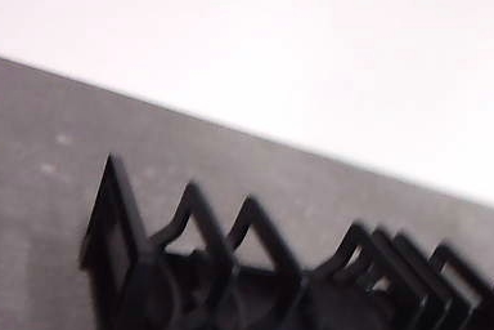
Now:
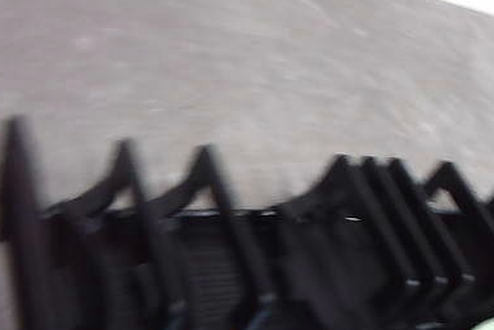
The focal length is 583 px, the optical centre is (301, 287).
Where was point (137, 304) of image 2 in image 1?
[194, 304]
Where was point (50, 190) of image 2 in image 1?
hidden
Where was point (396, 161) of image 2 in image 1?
[401, 234]
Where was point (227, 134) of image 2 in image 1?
hidden
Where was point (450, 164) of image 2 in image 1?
[446, 243]
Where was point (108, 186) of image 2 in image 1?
[178, 219]
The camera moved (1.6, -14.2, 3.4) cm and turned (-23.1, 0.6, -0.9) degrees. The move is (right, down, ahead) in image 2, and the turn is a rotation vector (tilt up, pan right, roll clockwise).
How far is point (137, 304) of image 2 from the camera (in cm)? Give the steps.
Match in image 1: (194, 304)
Lens distortion: small
With the camera's turn undone = (194, 304) rotated by (23.1, -0.6, 0.9) degrees = (181, 56)
Shift in y = 56 - 304 = -248 px
Pixels from centre = 56 - 287 = -231 px
Depth = (focal length * move down - pixels from centre * move ahead) / shift = (583 * (-14.2) - (-231) * 3.4) / (-248) = (-8278.6 - (-785.4)) / (-248) = -7493.2 / (-248) = 30.2 cm
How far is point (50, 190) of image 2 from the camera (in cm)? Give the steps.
Match in image 1: hidden, so can't triangulate
Depth by eye: about 35.2 cm
